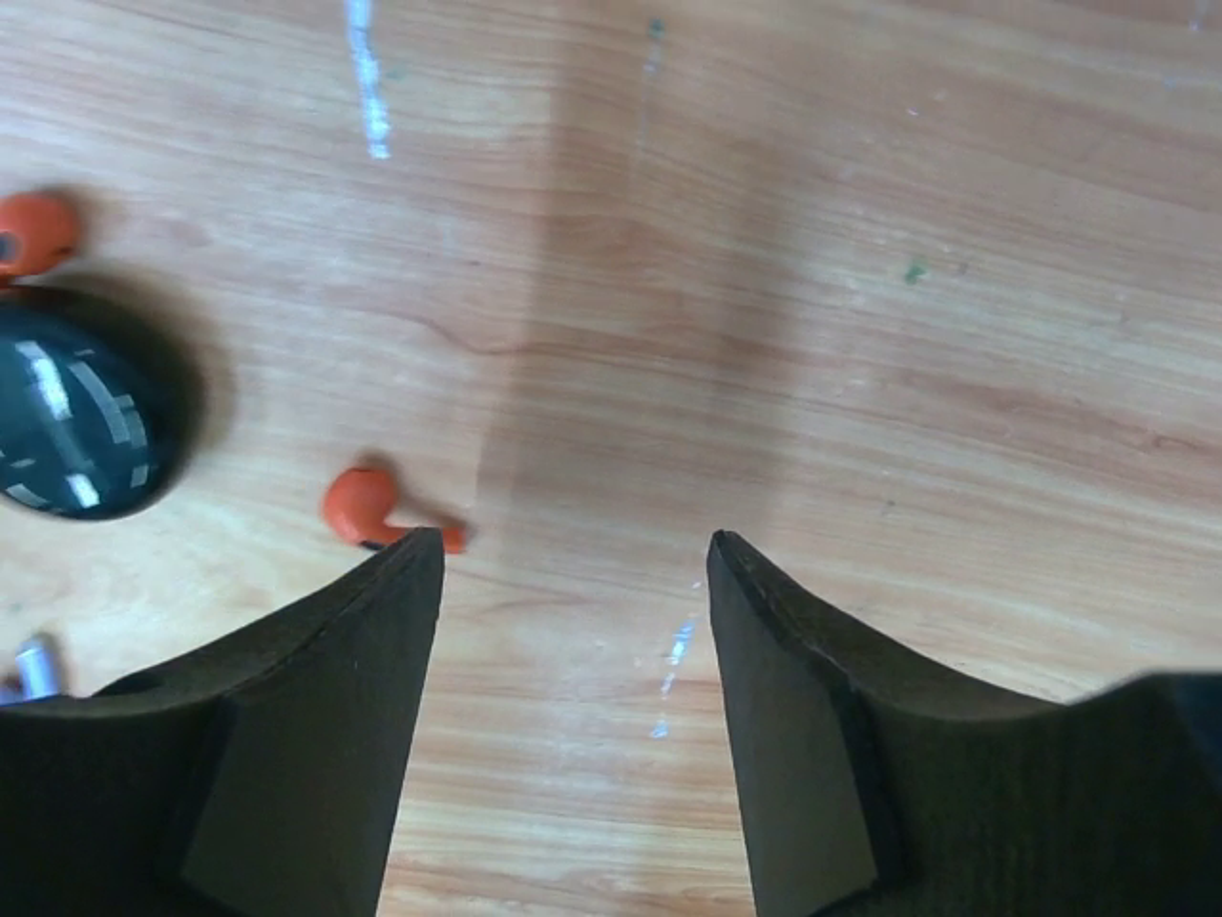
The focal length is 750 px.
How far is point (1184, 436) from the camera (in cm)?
16.3
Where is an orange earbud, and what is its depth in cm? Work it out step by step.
Position in the image: (41, 224)
Opposite edges: (41, 193), (41, 272)
Span in the image = 272 - 193 = 79 px
Physical span ~ 1.4 cm
Depth = focal length * physical span / span in the image = 750 * 1.4 / 79 = 13.3 cm
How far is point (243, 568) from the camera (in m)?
0.18
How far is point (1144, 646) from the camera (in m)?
0.19
